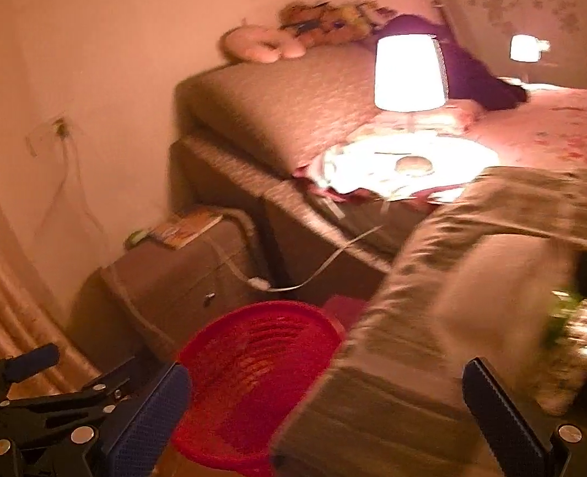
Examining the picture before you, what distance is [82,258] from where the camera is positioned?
98.5 centimetres

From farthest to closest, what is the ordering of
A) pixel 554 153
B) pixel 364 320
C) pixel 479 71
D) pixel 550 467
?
1. pixel 479 71
2. pixel 554 153
3. pixel 364 320
4. pixel 550 467

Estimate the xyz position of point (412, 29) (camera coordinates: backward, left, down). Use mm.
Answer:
(-1295, -517, -987)

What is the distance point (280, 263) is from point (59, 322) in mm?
758

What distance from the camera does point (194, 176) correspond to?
1.182 metres

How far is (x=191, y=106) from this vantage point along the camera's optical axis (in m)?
1.154

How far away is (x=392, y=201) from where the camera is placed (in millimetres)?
795

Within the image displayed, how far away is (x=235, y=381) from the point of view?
409 mm

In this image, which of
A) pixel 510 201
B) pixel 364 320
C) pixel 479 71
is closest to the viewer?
pixel 364 320

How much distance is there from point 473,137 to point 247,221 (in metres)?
0.770

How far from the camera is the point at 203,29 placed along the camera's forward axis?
3.775 ft

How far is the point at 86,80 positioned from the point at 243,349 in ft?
3.439

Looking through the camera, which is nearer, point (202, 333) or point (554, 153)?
point (202, 333)

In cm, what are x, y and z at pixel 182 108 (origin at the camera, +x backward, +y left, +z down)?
(-117.0, 42.3, -48.9)

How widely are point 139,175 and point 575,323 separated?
4.012ft

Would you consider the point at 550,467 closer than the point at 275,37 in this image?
Yes

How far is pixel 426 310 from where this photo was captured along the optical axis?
0.783ft

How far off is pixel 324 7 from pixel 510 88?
1.008 meters

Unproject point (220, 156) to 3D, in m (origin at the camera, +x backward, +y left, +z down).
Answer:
(-1.093, 0.245, -0.274)

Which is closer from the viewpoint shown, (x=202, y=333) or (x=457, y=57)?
(x=202, y=333)

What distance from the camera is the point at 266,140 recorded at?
1.019 m

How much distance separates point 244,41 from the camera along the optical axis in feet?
3.883

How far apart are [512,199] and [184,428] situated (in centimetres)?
44.1
